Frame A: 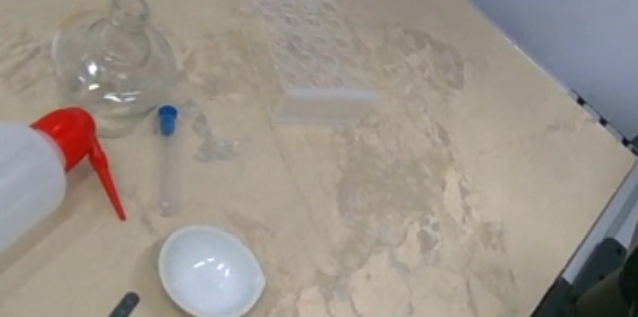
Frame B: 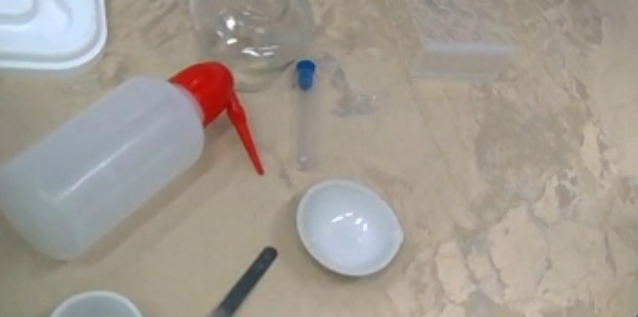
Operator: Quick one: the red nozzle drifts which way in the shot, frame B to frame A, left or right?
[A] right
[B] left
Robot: [B]
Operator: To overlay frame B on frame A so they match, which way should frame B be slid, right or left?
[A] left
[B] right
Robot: [A]
